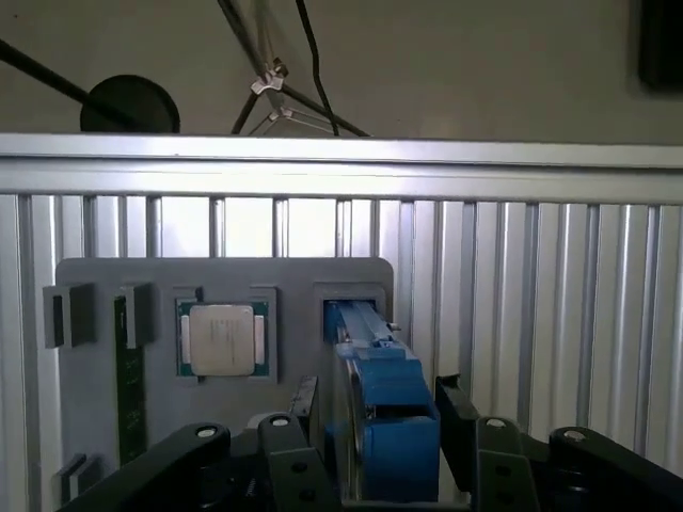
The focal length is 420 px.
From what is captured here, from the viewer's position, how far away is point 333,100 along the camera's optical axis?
1073mm

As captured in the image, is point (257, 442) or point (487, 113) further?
point (487, 113)

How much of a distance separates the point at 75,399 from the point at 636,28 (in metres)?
1.453

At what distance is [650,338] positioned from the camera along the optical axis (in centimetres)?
28.1

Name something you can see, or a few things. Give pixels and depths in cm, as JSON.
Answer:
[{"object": "green memory stick", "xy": [128, 383], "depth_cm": 24.6}, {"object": "small square silver chip", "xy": [221, 339], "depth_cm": 24.8}, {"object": "disk", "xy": [390, 417], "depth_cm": 11.6}]

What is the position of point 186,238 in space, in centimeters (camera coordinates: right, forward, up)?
(-9.6, 26.3, 1.5)

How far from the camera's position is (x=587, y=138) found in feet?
3.623

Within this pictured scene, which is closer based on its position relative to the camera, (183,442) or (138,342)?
(183,442)

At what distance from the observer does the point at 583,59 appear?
3.619 ft

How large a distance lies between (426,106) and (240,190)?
3.084ft

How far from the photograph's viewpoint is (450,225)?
273mm

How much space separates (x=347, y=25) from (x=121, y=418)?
43.00 inches

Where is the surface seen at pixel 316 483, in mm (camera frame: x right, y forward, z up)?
(-5, 82, -43)

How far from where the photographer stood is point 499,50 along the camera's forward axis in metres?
1.093

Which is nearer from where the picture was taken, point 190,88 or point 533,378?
point 533,378

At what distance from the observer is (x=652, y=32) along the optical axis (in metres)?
1.081

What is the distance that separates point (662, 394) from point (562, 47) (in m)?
1.112

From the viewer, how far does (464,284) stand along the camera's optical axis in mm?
274
